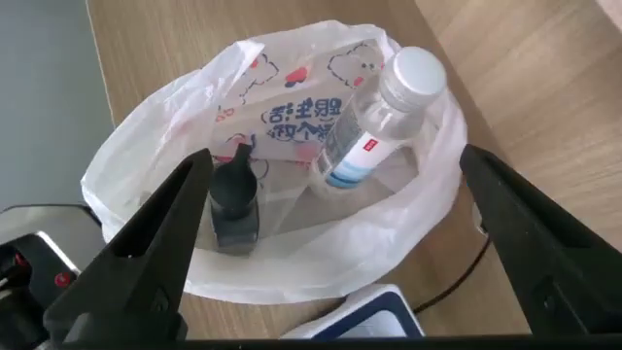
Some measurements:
(1) Range to the surface at (369,332)?
Solution: Approx. 271 mm
(2) please estimate depth for the surface at (278,61)
Solution: Approx. 303 mm
(3) I want the one farther from the camera, the surface at (493,147) or the surface at (346,176).
Solution: The surface at (493,147)
(4) Please report the distance between the lens and the surface at (84,126).
Solution: Approx. 1008 mm
(5) How far from the camera would you say the surface at (531,92) is?
Solution: Approx. 374 mm
(6) At what distance from the camera does the surface at (267,223) appear?
Solution: Approx. 346 mm
(7) How much distance lies between the surface at (278,61) and the surface at (84,126), point to point?
Solution: Approx. 989 mm
